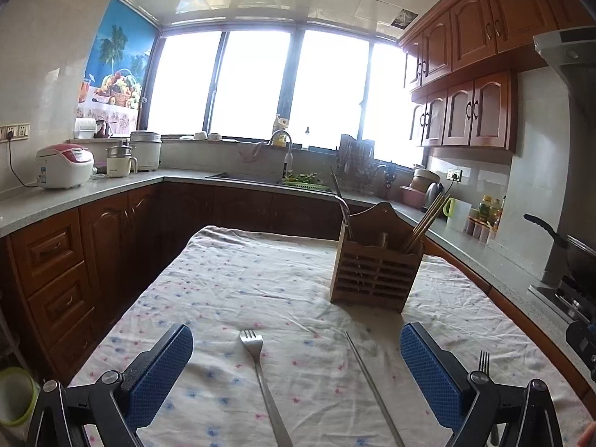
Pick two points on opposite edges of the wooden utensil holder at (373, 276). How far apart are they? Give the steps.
Real size ~ 19.0 cm
Edge pixels: (370, 305), (388, 203)
Apparent size = sqrt((388 - 370)**2 + (305 - 203)**2) = 104 px
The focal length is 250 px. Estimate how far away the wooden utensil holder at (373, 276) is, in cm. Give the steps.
Depth = focal length * real size / apparent size = 250 * 19.0 / 104 = 45.7 cm
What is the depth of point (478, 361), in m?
0.307
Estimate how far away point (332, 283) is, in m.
0.461
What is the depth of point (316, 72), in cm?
178.9
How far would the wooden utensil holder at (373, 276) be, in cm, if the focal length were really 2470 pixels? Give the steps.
Depth = focal length * real size / apparent size = 2470 * 19.0 / 104 = 451.2 cm
